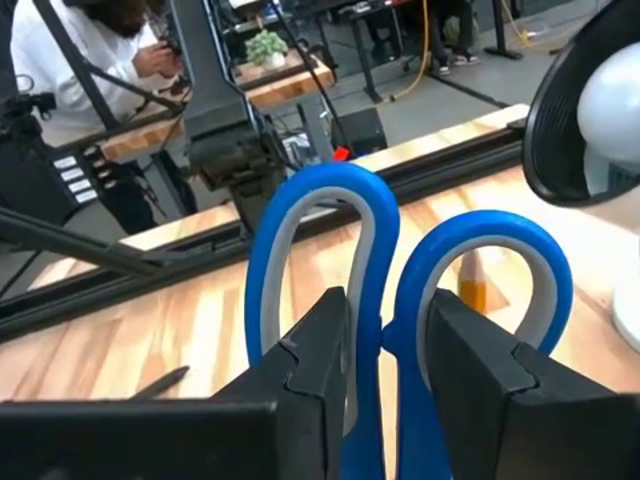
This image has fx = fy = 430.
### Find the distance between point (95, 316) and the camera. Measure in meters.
Somewhere near 0.500 m.

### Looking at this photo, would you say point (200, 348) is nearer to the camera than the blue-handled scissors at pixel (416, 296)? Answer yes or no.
No

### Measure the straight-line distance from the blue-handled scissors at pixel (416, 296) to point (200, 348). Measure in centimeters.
roughly 33.0 cm

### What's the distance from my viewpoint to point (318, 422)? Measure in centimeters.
Roughly 5.5 cm from the viewpoint.

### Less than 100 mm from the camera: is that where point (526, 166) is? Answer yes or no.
No

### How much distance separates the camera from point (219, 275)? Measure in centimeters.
It's 49.0 cm away.

